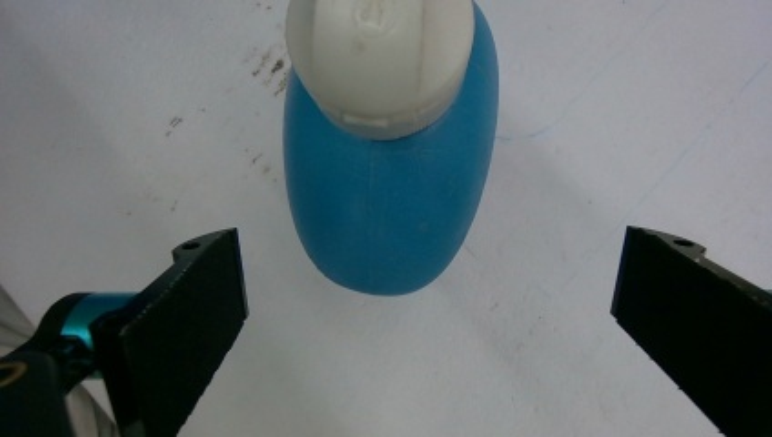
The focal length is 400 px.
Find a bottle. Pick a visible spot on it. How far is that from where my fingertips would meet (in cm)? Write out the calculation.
Where the fingertips would meet: at (416, 241), depth ~ 11.2 cm
Bottle: at (392, 104), depth ~ 6.5 cm
Forward = object depth - fingertip depth = 6.5 - 11.2 = -4.7 cm
Right of the fingertips ~ -0.8 cm
Down from the fingertips ~ -2.5 cm
Straight-line distance = sqrt(forward**2 + right**2 + down**2) = sqrt((-4.7)**2 + (-0.8)**2 + (-2.5)**2) = 5.4 cm
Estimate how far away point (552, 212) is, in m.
0.247
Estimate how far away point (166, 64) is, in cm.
27.9
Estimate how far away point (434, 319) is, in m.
0.245
